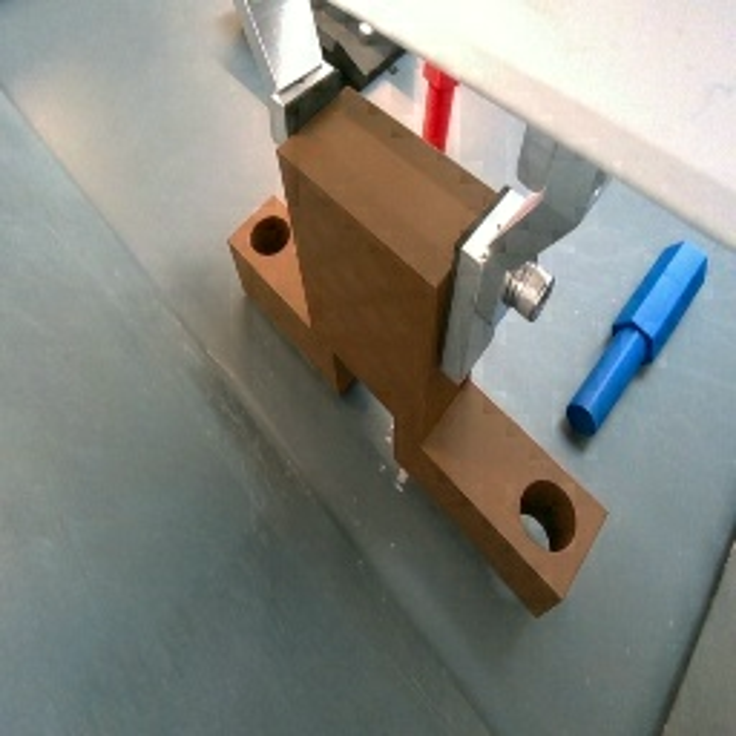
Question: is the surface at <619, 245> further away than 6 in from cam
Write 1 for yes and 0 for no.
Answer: 1

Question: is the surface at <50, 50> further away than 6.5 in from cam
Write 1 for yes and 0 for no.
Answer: 1

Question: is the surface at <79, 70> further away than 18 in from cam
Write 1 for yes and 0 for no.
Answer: 0

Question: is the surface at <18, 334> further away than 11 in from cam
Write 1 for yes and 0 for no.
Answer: 0

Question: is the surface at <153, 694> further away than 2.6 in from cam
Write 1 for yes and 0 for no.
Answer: 1

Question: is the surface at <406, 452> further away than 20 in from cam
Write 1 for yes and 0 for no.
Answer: 0

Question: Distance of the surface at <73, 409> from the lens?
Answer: Seen from the camera, the surface at <73, 409> lies at a depth of 6 in.

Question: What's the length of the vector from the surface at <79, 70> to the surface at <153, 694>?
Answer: The actual distance between the surface at <79, 70> and the surface at <153, 694> is close to 13 in.

